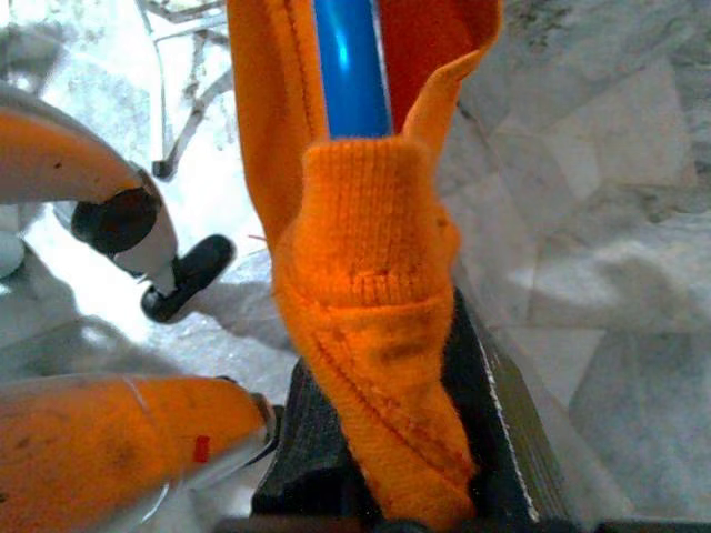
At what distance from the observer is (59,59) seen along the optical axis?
36.47 inches

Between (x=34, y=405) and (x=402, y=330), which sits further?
(x=34, y=405)

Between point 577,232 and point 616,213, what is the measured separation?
0.308 ft

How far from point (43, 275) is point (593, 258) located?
1.01 meters

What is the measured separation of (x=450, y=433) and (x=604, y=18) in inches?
49.11

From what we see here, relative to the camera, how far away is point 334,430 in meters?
0.06

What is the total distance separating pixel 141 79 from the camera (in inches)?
35.96

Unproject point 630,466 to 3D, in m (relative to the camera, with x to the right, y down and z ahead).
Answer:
(0.456, 0.342, 0.751)

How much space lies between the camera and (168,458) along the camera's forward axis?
25.9cm

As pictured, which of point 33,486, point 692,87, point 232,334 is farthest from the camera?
point 692,87

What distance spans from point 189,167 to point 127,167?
430 millimetres

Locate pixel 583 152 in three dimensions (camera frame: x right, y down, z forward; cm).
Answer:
(46.4, -22.4, 92.1)

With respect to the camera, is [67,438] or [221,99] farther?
[221,99]

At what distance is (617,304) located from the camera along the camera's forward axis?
83.3cm

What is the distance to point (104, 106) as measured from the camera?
0.89 m

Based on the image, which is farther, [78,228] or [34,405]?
[78,228]

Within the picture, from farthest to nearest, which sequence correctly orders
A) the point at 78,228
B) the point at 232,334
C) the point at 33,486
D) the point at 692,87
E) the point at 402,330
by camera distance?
1. the point at 692,87
2. the point at 232,334
3. the point at 78,228
4. the point at 33,486
5. the point at 402,330

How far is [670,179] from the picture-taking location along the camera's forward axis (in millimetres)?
913

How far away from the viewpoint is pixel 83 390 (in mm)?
237

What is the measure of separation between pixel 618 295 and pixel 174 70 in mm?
973

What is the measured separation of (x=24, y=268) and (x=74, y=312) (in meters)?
0.13

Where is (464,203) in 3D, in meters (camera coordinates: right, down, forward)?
(0.210, -0.113, 0.875)

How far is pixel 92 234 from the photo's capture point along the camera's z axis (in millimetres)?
432
